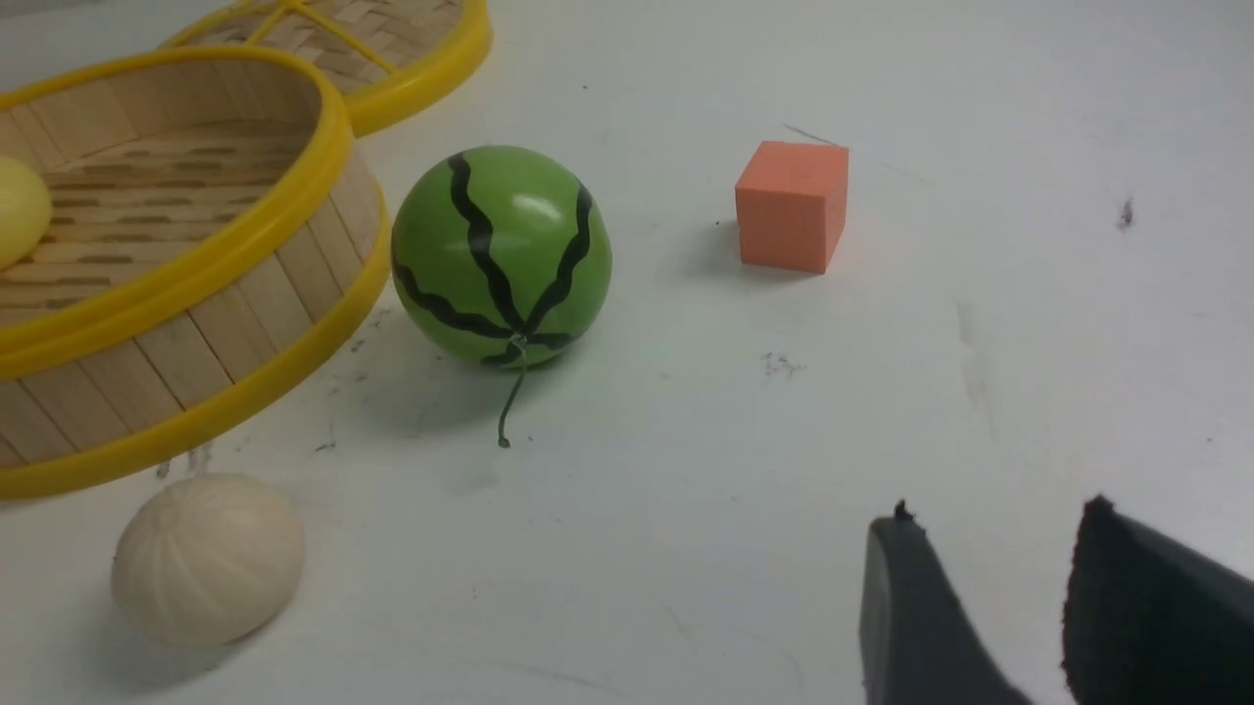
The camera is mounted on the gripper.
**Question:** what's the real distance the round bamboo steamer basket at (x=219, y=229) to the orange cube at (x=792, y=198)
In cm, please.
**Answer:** Just about 23.9 cm.

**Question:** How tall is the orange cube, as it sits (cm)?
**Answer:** Its top is 3.6 cm up.

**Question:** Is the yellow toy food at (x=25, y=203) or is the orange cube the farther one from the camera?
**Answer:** Probably the yellow toy food.

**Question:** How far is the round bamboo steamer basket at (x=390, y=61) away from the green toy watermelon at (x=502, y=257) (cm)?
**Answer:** ~27.6 cm

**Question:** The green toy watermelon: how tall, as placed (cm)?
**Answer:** It's 7.7 cm tall.

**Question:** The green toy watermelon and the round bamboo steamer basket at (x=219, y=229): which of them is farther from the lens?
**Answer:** The round bamboo steamer basket is the more distant one.

